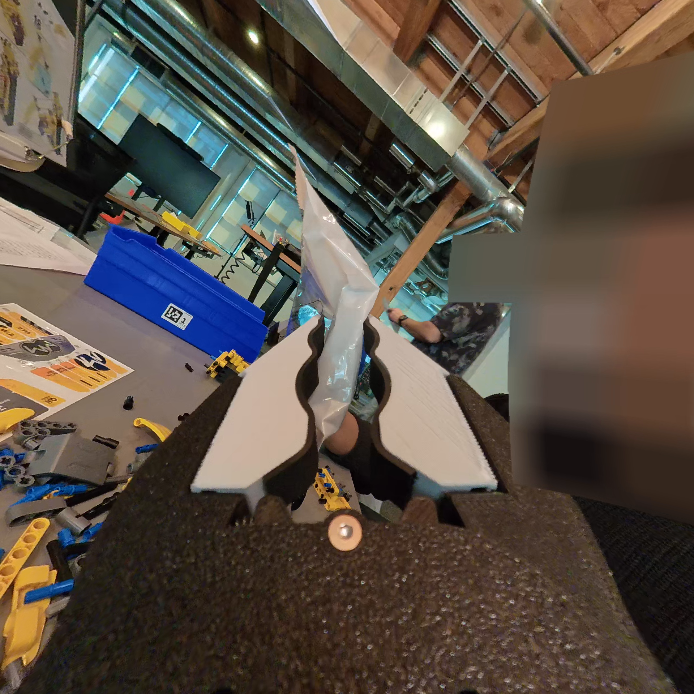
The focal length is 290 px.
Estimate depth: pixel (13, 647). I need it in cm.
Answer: That's 11.2cm.
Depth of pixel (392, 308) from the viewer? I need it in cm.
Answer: 208.9cm, roughly.
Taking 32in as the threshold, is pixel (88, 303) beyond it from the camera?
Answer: no
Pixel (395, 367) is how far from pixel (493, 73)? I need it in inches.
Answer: That's roughly 142.7in.
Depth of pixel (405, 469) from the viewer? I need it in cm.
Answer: 6.7cm, roughly.
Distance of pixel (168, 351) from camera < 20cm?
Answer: no
